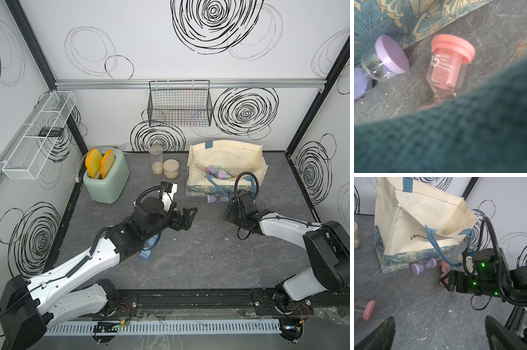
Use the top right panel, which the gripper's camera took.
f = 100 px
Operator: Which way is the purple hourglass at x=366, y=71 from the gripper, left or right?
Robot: Pretty sure it's left.
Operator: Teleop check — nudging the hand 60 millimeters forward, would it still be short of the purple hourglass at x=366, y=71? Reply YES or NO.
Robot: NO.
